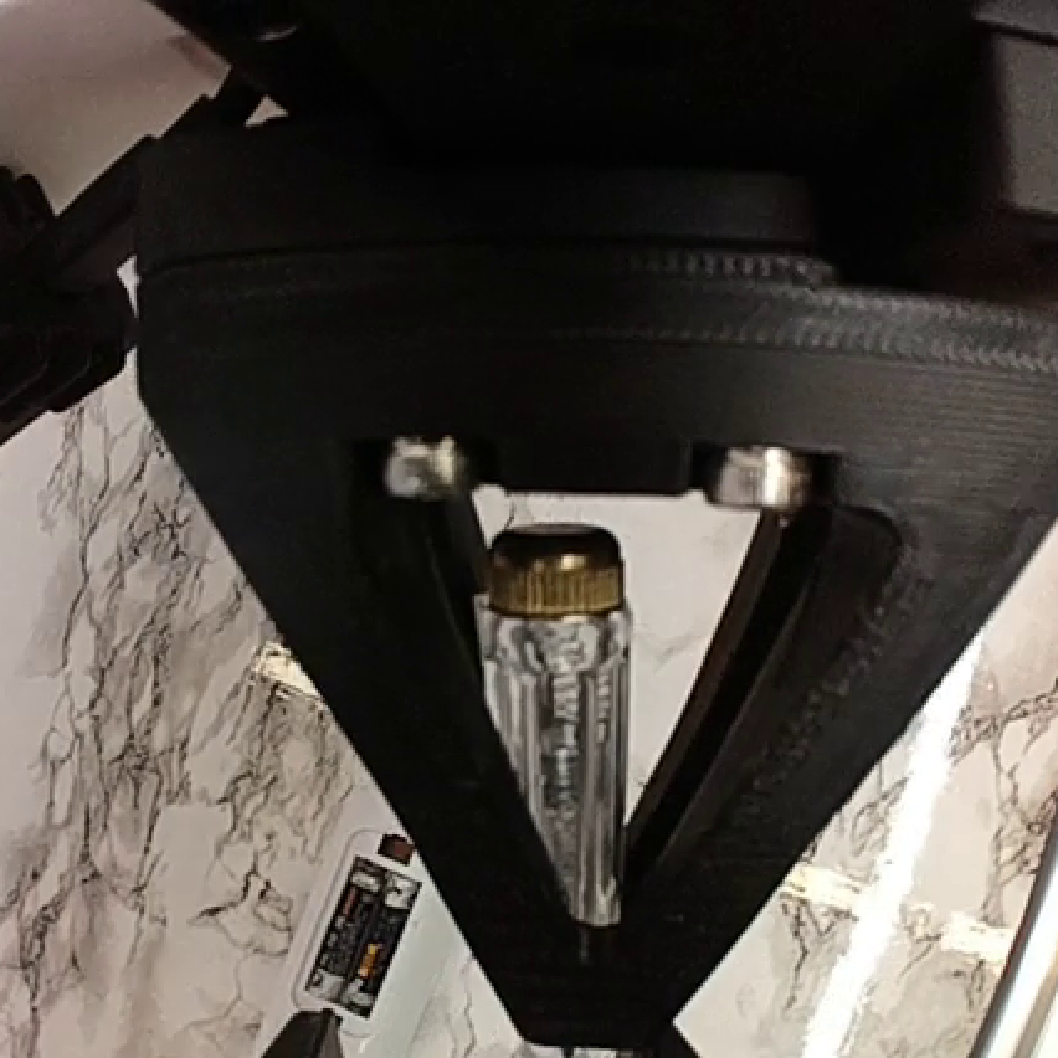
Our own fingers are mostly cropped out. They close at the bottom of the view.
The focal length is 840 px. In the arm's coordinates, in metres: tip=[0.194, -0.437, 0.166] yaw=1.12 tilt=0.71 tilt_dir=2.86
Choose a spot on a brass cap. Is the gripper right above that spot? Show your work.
Brass cap: pixel (545, 569)
Spot straight below the gripper: (560, 929)
Error right in the picture: about 0.012 m
Error up in the picture: about 0.048 m
Picture right, in the arm's axes = (cos(yaw), sin(yaw)) = (cos(1.12), sin(1.12)) = (0.436, 0.900)
Picture up, in the arm's axes = (-sin(yaw), cos(yaw)) = (-0.900, 0.436)
Move = error right * picture right + error up * picture up = 0.012 * (0.436, 0.900) + 0.048 * (-0.900, 0.436) = (-0.038, 0.032) m
Goal = tip + move = (0.194, -0.437) + (-0.038, 0.032) = (0.156, -0.405) m
Distance to move = sqrt((-0.038)^2 + 0.032^2) = 0.050 m
Lined up (within 0.02 m)? 0.050 >= 0.02, so no
